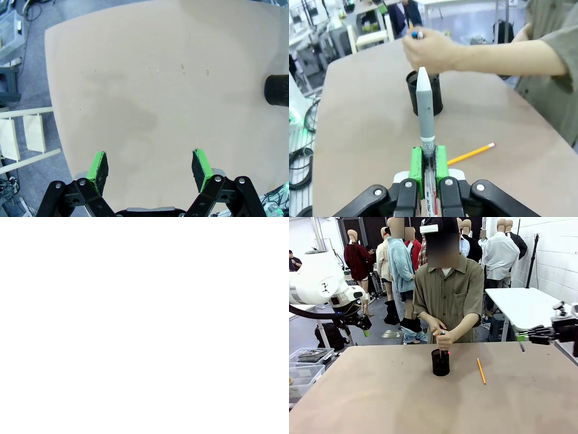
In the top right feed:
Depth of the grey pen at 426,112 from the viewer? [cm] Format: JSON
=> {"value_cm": 12.1}
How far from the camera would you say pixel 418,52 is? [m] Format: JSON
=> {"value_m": 0.373}
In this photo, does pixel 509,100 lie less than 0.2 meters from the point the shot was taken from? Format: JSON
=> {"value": false}
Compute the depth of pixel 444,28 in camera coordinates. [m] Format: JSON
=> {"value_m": 3.567}
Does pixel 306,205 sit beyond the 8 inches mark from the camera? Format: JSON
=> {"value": true}
